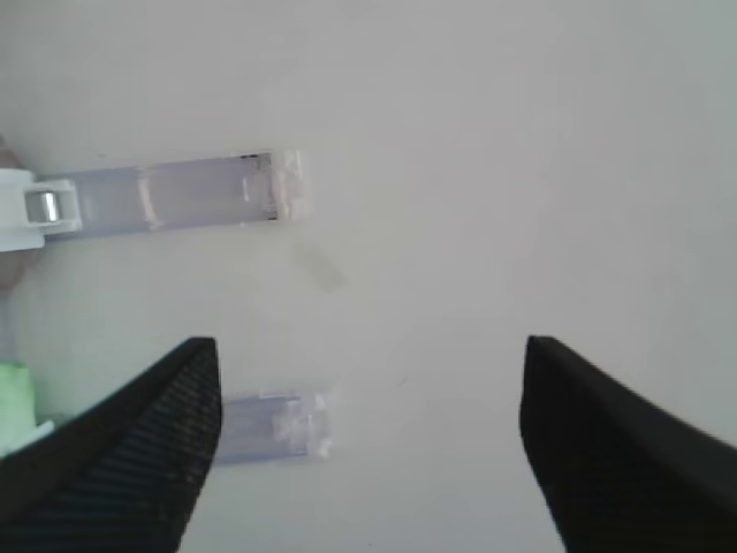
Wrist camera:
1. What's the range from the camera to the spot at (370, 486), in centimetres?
29.9 centimetres
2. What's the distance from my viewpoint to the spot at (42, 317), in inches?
11.6 inches
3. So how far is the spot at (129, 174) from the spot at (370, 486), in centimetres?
20.5 centimetres
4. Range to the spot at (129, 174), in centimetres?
28.8 centimetres
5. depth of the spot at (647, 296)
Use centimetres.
28.9 centimetres
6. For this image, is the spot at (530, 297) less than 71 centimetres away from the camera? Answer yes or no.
yes
